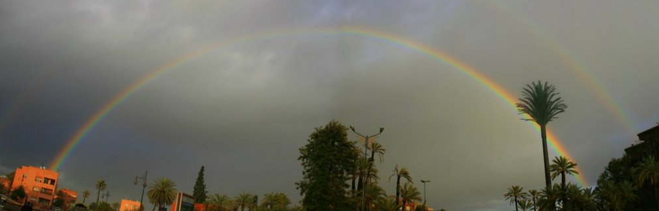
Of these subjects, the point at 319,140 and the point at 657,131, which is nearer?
the point at 319,140

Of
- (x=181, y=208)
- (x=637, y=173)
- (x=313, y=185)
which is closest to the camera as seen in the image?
(x=181, y=208)

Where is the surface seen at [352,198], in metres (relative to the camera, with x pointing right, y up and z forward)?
(2.90, -11.84, 61.11)

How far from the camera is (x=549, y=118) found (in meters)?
71.4

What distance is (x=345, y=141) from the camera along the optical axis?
6188 centimetres

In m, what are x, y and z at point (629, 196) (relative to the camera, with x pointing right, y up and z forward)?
(42.76, -13.07, 68.98)

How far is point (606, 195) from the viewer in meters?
68.0

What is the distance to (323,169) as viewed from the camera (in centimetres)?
5882

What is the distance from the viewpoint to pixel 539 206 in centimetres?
6908

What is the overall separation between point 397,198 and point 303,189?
48.4 ft

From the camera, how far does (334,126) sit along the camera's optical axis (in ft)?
203

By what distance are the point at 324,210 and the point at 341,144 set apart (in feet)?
30.2

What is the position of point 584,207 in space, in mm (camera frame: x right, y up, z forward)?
(34781, -13917, 65902)

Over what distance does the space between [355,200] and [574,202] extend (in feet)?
101

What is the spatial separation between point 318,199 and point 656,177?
150 feet

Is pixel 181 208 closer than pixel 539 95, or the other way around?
pixel 181 208

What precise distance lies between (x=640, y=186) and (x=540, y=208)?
13.9m

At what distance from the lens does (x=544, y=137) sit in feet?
233

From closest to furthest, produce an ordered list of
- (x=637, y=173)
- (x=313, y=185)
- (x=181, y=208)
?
1. (x=181, y=208)
2. (x=313, y=185)
3. (x=637, y=173)

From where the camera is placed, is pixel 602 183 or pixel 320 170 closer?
pixel 320 170

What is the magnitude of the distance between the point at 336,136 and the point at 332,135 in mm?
678

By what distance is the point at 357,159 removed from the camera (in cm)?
6349

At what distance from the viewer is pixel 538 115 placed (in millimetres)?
71942
